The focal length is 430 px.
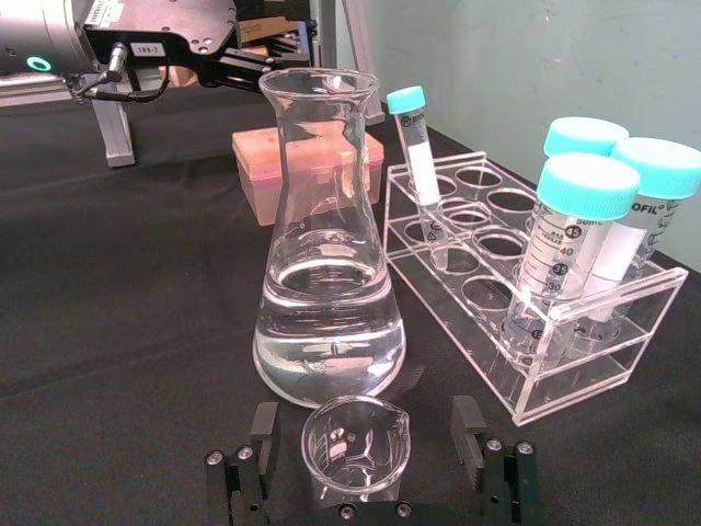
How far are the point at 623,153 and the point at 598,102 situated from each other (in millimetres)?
664

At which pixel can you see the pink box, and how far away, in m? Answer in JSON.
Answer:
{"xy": [296, 166], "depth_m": 0.169}

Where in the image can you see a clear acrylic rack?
[571,363]

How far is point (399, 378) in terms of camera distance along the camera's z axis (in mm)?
238

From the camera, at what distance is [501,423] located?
21.5cm

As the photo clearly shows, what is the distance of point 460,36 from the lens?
37.92 inches

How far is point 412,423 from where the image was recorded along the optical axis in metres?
0.216

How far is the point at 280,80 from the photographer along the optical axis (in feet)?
0.536

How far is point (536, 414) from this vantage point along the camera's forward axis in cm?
21.7

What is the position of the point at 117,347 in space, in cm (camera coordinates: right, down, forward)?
(-13.6, 4.9, 25.3)

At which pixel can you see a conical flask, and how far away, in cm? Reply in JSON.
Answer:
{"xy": [326, 330], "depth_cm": 19.7}

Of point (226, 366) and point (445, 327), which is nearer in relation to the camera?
point (226, 366)

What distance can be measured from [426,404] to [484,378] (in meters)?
0.038

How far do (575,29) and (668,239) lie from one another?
380mm

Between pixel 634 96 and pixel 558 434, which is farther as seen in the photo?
pixel 634 96

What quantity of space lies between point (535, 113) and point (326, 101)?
2.710ft

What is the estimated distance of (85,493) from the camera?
18.5cm

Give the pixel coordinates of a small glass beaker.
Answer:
(355, 445)

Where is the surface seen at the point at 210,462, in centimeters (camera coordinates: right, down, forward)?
(-4.1, 5.9, 12.6)

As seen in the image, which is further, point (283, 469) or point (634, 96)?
point (634, 96)

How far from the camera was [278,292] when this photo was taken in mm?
196
